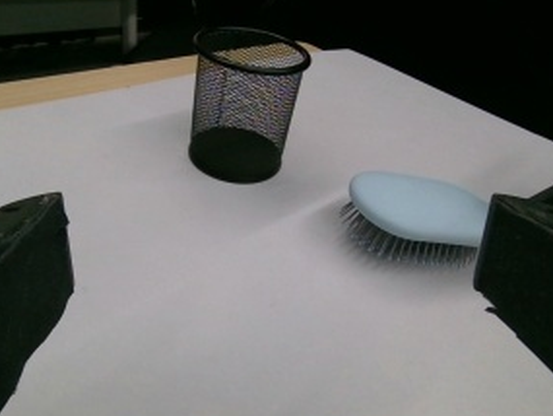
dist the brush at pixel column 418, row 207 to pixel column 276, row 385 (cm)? A straight line from the brush at pixel column 418, row 207 to pixel column 276, row 385 would be 16 cm long.
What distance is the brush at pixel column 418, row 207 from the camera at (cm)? Along the camera's viewing axis, the brush at pixel column 418, row 207 is 30 cm out.
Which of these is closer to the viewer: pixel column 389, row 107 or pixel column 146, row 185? Looking at pixel column 389, row 107 and pixel column 146, row 185, what sits nearer the lens is pixel column 146, row 185.
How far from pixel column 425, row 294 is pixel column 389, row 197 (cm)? From pixel column 389, row 197 to pixel column 425, row 294 it is 7 cm.
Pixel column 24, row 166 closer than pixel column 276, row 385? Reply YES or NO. NO
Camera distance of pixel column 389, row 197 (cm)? From the viewpoint of this photo, pixel column 389, row 197 is 30 cm away.
